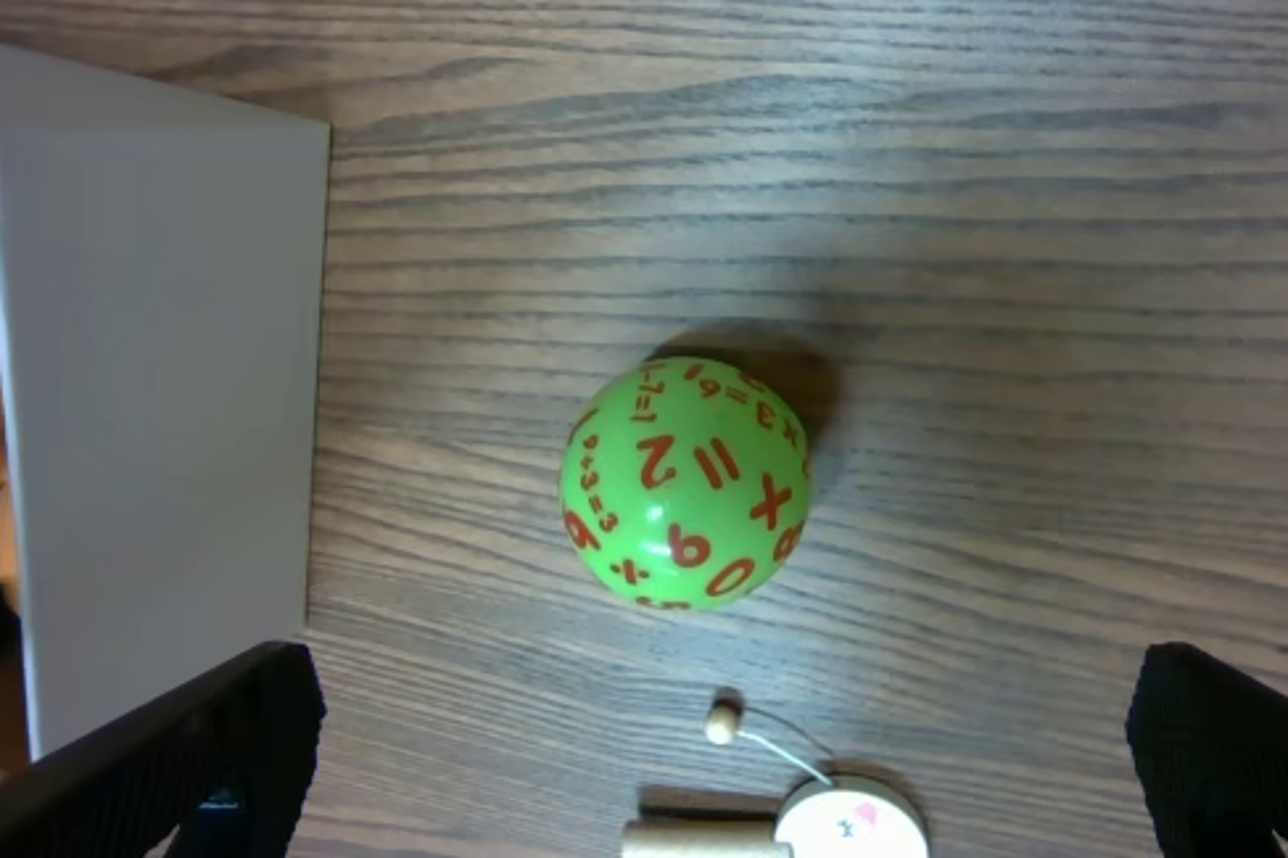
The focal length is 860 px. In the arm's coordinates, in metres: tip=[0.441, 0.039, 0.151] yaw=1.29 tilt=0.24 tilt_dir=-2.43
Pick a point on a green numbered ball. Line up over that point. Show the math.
Green numbered ball: pixel (687, 439)
Where the gripper would land: (827, 343)
Gap right in the picture ~ -0.027 m
Gap up in the picture ~ -0.011 m
Picture right, in the arm's axes = (cos(yaw), sin(yaw)) = (cos(1.29), sin(1.29)) = (0.277, 0.961)
Picture up, in the arm's axes = (-sin(yaw), cos(yaw)) = (-0.961, 0.277)
Move = gap right * picture right + gap up * picture up = -0.027 * (0.277, 0.961) + (-0.011) * (-0.961, 0.277) = (0.003, -0.029) m
New position = tip + move = (0.441, 0.039) + (0.003, -0.029) = (0.444, 0.010) m
Length of the move = sqrt(0.003**2 + (-0.029)**2) = 0.029 m
Already lined up (within 0.02 m)? 0.029 >= 0.02, so no
